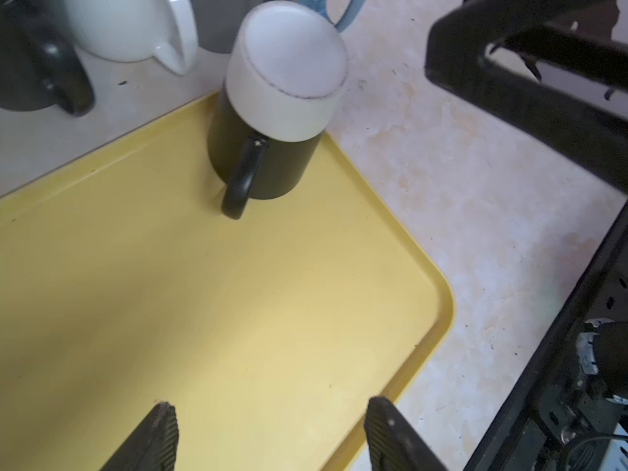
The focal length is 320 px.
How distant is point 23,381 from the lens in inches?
6.55

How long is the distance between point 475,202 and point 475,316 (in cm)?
11.2

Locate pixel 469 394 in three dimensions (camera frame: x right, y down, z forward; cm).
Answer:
(12.8, 12.5, 29.0)

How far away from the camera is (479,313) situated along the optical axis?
12.59 inches

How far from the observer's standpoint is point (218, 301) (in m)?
0.226

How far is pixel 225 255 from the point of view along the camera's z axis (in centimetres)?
23.7

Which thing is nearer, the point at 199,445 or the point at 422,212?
the point at 199,445

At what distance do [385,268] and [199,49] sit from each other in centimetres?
25.0

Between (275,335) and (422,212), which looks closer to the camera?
(275,335)

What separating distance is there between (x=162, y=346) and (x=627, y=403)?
403 millimetres

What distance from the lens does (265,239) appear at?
0.831 feet

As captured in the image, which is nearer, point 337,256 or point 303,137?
point 303,137

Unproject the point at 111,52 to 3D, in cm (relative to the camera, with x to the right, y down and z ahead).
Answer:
(-16.3, -13.7, 23.7)

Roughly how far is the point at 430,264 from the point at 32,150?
12.80 inches

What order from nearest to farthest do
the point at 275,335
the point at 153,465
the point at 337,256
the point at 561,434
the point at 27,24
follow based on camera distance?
the point at 153,465 → the point at 27,24 → the point at 275,335 → the point at 337,256 → the point at 561,434

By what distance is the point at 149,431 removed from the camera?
0.070m

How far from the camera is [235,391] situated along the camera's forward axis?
8.39 inches

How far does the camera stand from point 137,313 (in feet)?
0.661

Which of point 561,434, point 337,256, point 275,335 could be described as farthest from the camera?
point 561,434

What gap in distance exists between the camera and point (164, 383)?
0.197 meters

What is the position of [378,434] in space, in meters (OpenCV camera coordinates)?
(0.016, 0.048, 0.085)

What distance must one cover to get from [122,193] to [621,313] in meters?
0.486

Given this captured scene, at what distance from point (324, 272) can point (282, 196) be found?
0.069 meters
